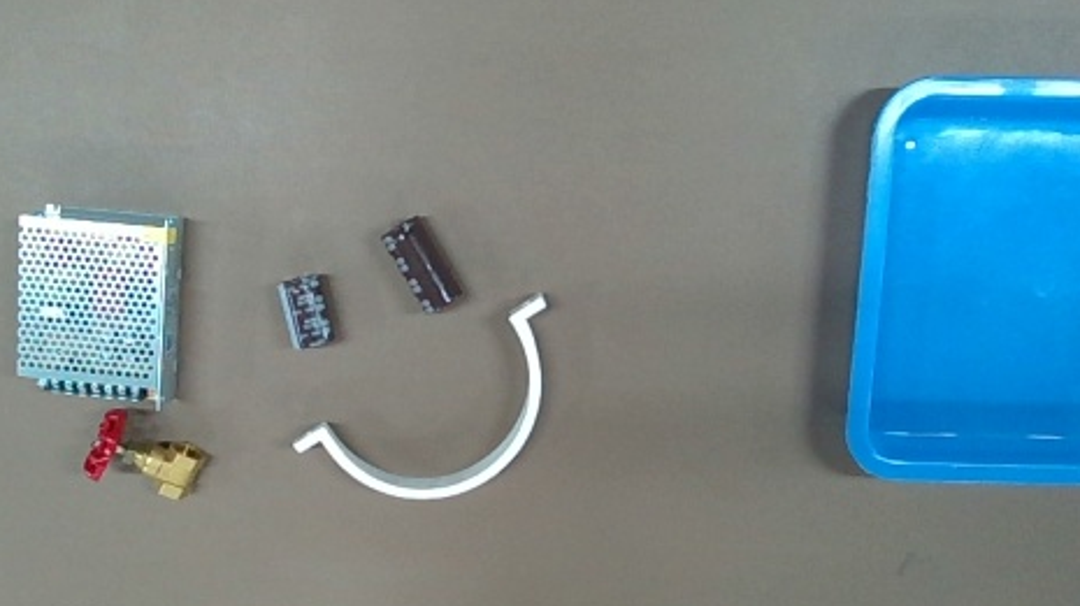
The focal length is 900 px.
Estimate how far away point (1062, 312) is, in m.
0.611
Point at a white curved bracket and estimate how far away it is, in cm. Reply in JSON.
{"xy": [393, 484], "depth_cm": 62.7}
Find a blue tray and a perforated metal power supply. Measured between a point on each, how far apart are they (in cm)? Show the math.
Blue tray: pixel (1009, 356), depth ≈ 61.6 cm
Perforated metal power supply: pixel (101, 272), depth ≈ 59.2 cm
Gap across the image ≈ 61.9 cm
Depth gap = 61.6 - 59.2 = 2.4 cm
Distance = √(gap across the image² + depth gap²) = √(61.9² + 2.4²) = 61.9 cm
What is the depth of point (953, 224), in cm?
60.3
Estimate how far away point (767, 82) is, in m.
0.593
